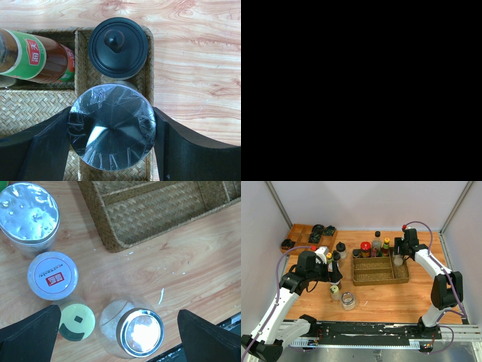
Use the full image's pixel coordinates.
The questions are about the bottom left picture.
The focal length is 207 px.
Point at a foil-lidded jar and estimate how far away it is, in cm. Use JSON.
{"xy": [27, 212], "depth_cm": 19.3}
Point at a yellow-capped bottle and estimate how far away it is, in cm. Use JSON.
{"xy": [76, 321], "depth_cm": 25.3}
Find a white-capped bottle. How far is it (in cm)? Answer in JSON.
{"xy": [52, 275], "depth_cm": 25.3}
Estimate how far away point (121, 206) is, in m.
0.384
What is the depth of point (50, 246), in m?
0.260
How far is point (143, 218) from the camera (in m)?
0.399
